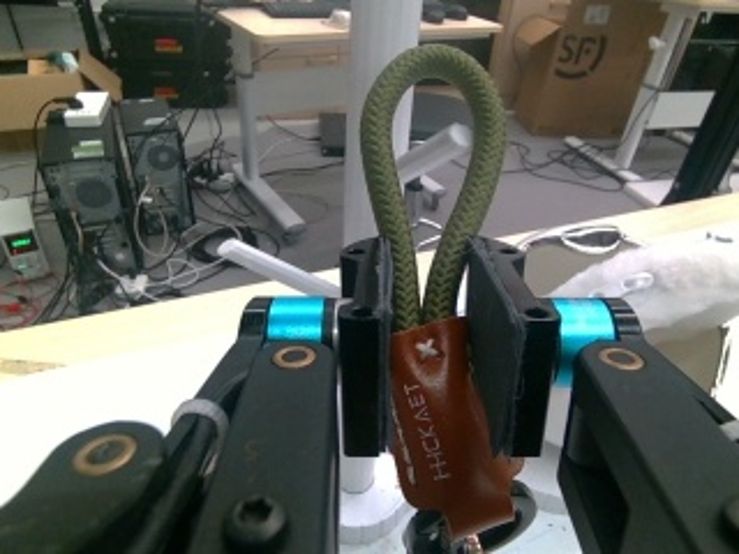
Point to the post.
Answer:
[386, 21]

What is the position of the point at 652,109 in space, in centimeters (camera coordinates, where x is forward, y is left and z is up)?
(209.1, -121.0, 71.6)

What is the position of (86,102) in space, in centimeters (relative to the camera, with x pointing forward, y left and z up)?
(143.9, 80.9, 49.9)

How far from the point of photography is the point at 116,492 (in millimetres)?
51

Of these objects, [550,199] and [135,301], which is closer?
[135,301]

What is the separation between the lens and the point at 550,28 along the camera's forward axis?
2.35 m

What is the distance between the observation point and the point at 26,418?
11.65 inches

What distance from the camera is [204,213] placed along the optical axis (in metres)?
1.71

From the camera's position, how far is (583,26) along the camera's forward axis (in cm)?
230.5

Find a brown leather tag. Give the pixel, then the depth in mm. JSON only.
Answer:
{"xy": [444, 430], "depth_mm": 97}

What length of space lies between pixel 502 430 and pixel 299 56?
6.028 feet

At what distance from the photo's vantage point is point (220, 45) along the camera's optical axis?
7.756 ft

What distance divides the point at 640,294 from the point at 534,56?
2687 millimetres

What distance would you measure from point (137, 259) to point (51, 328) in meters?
1.10

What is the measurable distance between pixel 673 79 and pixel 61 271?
243.6cm

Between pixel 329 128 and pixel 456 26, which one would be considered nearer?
pixel 456 26

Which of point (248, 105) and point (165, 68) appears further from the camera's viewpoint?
point (165, 68)

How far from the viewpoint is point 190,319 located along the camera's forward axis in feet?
1.27

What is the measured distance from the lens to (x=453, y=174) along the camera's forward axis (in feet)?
7.00
